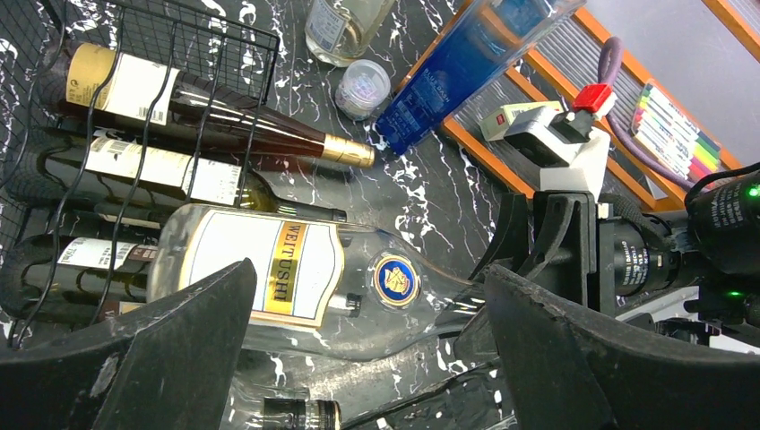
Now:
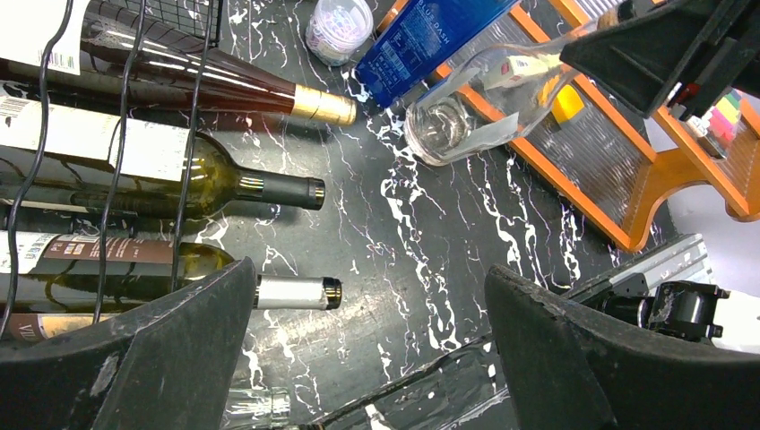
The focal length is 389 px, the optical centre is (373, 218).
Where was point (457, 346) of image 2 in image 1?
[464, 369]
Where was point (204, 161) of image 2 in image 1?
[251, 192]
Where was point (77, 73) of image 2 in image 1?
[164, 123]
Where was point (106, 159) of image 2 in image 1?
[179, 186]
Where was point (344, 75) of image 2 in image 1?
[366, 128]
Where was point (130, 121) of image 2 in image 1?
[199, 159]
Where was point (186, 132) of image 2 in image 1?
[239, 168]
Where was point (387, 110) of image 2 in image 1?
[402, 157]
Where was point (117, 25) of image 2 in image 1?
[194, 89]
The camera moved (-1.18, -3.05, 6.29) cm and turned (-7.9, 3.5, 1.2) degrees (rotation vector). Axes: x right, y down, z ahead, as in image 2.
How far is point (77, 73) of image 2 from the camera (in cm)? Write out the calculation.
In image 1: (164, 123)
Lens distortion: small
With the camera's turn undone = (164, 123) rotated by (7.9, -3.5, -1.2) degrees = (119, 64)
Parallax in x = 119 − 77 = 42 px
Pixels from centre = 119 − 373 = -254 px
Depth = (focal length × move right − pixels from centre × move ahead) / parallax = (389 × (-1.18) − (-254) × 6.29) / 42 = (-459.02 − (-1597.66)) / 42 = 1138.64 / 42 = 27.1 cm
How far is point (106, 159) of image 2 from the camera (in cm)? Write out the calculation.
In image 1: (179, 186)
Lens distortion: small
With the camera's turn undone = (179, 186) rotated by (7.9, -3.5, -1.2) degrees = (143, 134)
Parallax in x = 143 − 106 = 37 px
Pixels from centre = 143 − 373 = -230 px
Depth = (focal length × move right − pixels from centre × move ahead) / parallax = (389 × (-1.18) − (-230) × 6.29) / 37 = (-459.02 − (-1446.7)) / 37 = 987.68 / 37 = 26.7 cm
